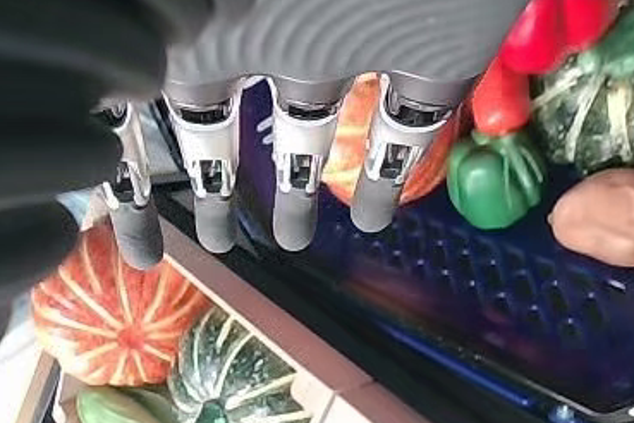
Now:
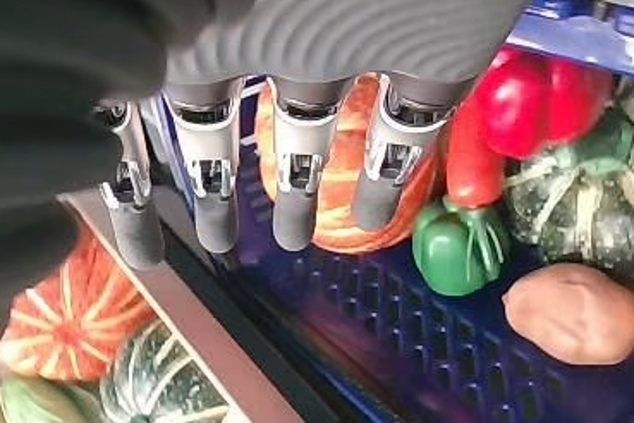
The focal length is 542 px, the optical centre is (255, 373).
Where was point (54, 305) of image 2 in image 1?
[114, 312]
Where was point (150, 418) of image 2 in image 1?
[220, 401]
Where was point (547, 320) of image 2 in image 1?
[597, 228]
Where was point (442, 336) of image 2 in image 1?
[493, 268]
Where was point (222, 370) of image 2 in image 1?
[283, 340]
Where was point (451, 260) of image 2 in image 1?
[489, 192]
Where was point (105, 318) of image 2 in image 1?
[162, 318]
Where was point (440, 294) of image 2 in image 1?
[484, 229]
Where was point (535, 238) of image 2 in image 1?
[570, 154]
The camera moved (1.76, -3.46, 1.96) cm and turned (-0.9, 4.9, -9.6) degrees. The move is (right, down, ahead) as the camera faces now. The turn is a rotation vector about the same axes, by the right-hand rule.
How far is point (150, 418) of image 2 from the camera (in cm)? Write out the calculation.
Match in image 1: (220, 401)
Lens distortion: small
Corrected for the turn = (220, 401) rotated by (0.9, -4.9, 9.6) degrees = (170, 383)
Shift in y = 383 − 418 = -35 px
Pixels from centre = 383 − 373 = 10 px
Depth = (focal length × move down − pixels from centre × move ahead) / shift = (542 × (-3.46) − 10 × 1.96) / (-35) = (-1875.32 − 19.6) / (-35) = -1894.92 / (-35) = 54.1 cm
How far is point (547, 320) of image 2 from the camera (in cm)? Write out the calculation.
Match in image 1: (597, 228)
Lens distortion: small
Corrected for the turn = (597, 228) rotated by (0.9, -4.9, 9.6) degrees = (555, 279)
Shift in y = 279 − 320 = -41 px
Pixels from centre = 279 − 373 = -94 px
Depth = (focal length × move down − pixels from centre × move ahead) / shift = (542 × (-3.46) − (-94) × 1.96) / (-41) = (-1875.32 − (-184.24)) / (-41) = -1691.08 / (-41) = 41.2 cm
